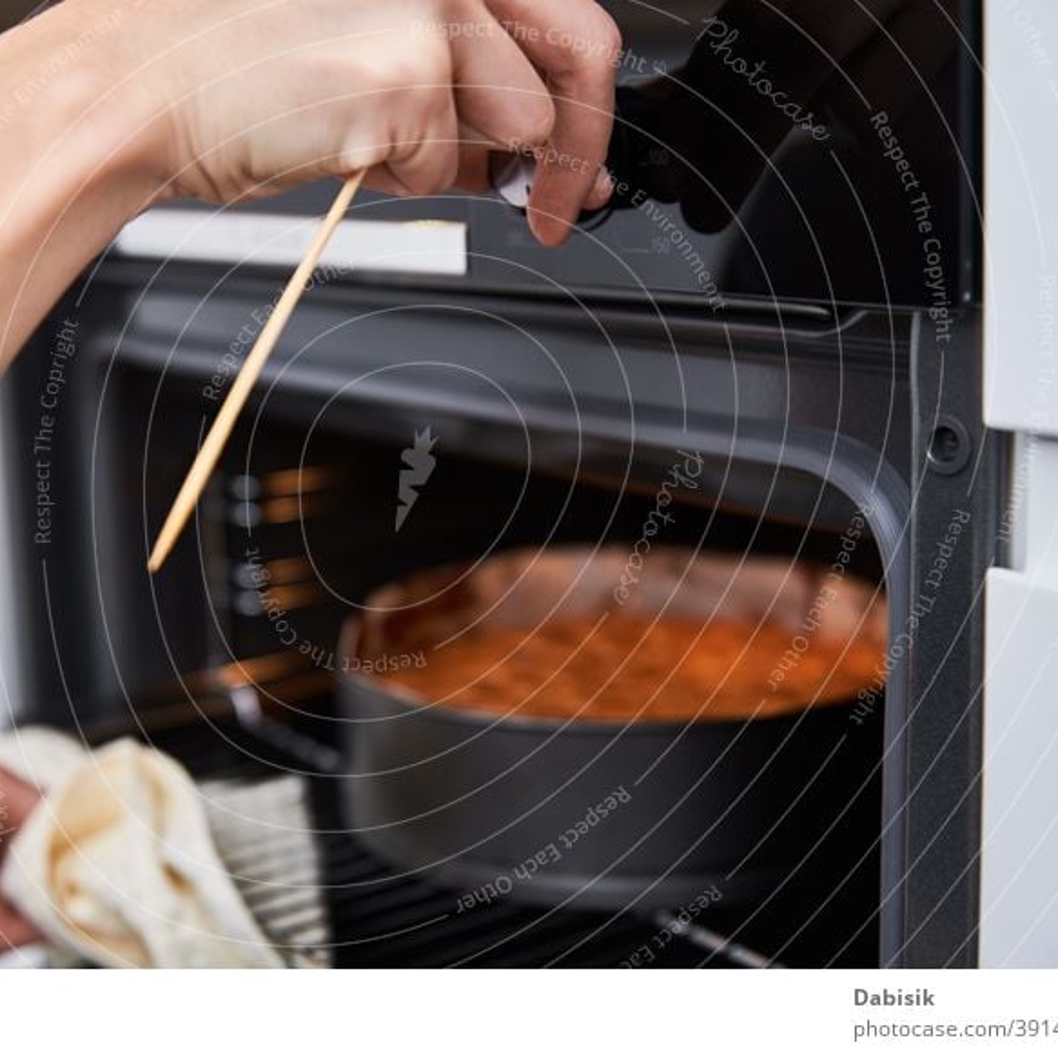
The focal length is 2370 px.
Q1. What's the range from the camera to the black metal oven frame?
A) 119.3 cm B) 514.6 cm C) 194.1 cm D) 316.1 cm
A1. A

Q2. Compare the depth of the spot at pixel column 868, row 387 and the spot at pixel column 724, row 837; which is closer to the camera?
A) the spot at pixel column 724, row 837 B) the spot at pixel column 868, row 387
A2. B

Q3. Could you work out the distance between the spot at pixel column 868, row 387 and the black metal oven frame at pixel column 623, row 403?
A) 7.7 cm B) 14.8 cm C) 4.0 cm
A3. B

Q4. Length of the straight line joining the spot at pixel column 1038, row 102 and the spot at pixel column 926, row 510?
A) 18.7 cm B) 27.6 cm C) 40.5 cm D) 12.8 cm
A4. A

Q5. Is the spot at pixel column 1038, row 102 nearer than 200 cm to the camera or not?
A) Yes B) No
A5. A

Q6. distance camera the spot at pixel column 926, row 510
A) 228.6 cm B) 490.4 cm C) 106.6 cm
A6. C

